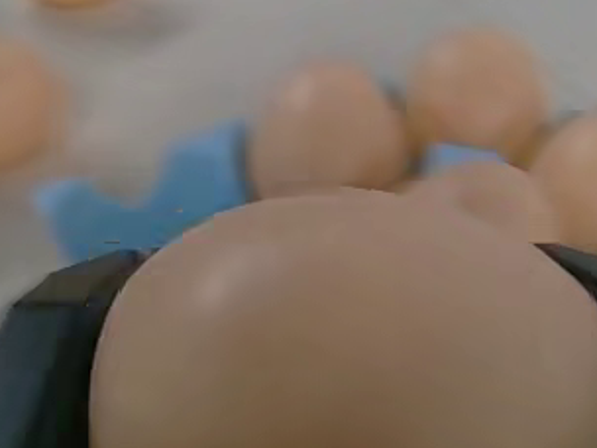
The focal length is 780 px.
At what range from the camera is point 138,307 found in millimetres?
73

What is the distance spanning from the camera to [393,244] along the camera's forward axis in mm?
71

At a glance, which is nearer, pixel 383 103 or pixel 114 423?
pixel 114 423

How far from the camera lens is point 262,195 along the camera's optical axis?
194mm

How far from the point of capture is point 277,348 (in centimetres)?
6.6

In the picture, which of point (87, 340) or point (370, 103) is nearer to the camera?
point (87, 340)

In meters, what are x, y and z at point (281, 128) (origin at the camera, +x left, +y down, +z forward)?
(0.004, -0.024, 0.194)

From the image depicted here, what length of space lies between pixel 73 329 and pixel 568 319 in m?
0.046

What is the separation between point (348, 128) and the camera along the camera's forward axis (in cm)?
19.1

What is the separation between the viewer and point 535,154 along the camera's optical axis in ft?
0.677

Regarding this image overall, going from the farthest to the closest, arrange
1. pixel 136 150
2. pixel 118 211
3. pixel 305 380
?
pixel 136 150 → pixel 118 211 → pixel 305 380

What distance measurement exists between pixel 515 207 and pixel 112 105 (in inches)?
6.07

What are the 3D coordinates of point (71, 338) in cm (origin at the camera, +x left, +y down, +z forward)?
(2.1, 1.1, 7.4)

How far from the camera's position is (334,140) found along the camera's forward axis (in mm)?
189

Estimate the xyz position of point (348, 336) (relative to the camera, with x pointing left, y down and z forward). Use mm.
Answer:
(-4, 9, 66)

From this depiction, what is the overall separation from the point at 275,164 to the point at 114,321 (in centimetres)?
12.0

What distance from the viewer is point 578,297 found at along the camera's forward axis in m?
0.074

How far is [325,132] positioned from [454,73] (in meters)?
0.045

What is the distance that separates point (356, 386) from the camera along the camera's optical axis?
0.211ft

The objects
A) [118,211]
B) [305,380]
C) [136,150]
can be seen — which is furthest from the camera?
[136,150]

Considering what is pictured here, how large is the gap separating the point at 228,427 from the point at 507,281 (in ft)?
0.092

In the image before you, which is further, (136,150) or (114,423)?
(136,150)
